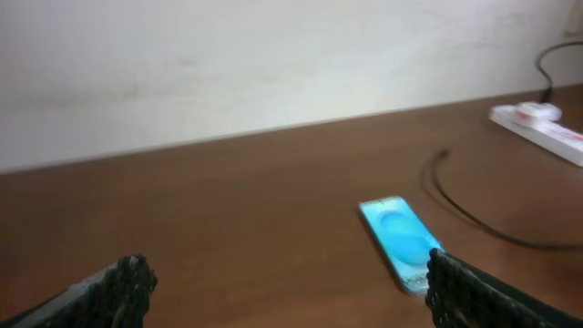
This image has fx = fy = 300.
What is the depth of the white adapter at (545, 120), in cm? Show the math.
Physical size: about 7.6 cm
Edges: (534, 142), (553, 105)
Apparent size = sqrt((553 - 534)^2 + (142 - 105)^2) = 42 px
Distance = focal length * physical size / apparent size = 300 * 7.6 / 42 = 54.3 cm
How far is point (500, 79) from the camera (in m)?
0.729
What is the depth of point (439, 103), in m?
0.728
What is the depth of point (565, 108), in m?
0.671
